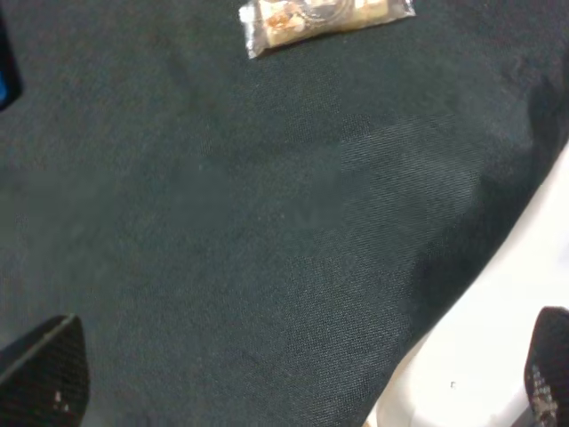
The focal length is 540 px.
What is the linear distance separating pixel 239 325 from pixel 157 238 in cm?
8.9

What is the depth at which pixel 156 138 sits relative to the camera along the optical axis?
16.31 inches

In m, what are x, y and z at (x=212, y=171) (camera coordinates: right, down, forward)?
(-0.059, -0.035, 0.413)

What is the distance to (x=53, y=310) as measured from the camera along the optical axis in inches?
15.67

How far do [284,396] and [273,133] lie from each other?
19.6cm

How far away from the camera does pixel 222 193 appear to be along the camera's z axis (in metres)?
0.41

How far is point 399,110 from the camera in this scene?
16.53 inches

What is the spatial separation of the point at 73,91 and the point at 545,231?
37.6cm

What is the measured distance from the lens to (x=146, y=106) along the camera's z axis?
41.7 centimetres

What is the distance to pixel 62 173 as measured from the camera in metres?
0.41

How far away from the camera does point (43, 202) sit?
0.41 metres

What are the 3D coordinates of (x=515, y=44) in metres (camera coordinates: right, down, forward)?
(0.178, -0.137, 0.430)

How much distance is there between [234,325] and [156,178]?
4.94 inches

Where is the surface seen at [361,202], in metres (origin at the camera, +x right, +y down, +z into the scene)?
(0.055, -0.011, 0.412)

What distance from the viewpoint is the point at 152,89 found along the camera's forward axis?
41.9cm

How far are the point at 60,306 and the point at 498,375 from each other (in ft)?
1.07

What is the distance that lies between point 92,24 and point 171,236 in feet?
0.58

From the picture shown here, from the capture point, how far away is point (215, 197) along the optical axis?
0.41 metres
